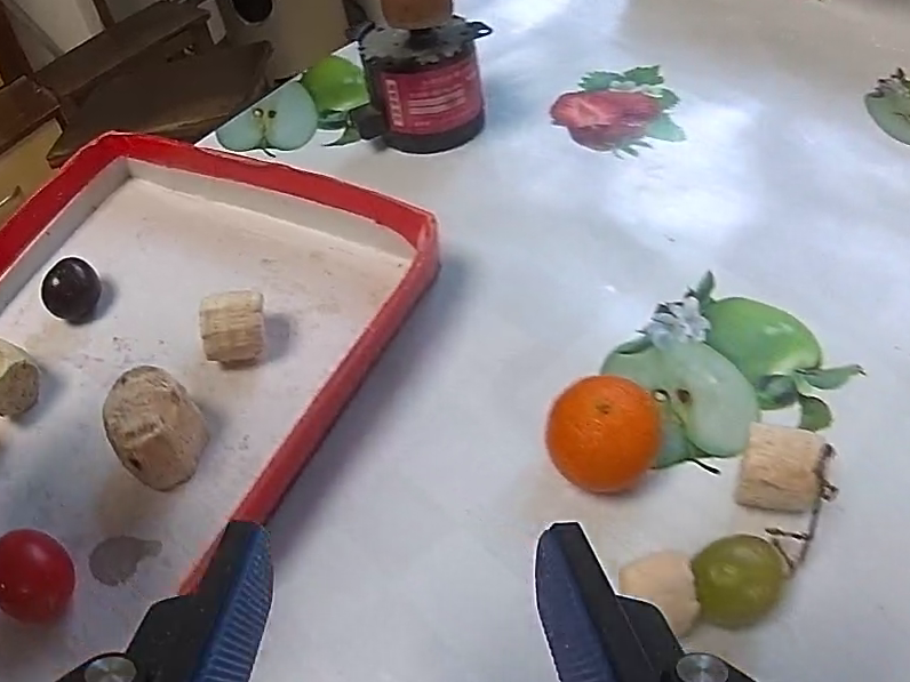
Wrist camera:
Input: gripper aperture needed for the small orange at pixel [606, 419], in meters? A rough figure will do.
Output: Roughly 0.04m
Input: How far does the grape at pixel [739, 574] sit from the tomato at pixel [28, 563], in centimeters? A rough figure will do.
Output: Roughly 22cm
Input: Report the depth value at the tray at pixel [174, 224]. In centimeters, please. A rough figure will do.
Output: Roughly 33cm
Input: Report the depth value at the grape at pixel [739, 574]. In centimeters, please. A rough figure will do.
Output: Roughly 17cm
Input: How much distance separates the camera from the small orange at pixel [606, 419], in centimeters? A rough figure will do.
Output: Roughly 20cm
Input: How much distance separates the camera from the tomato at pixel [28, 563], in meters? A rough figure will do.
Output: Roughly 0.20m
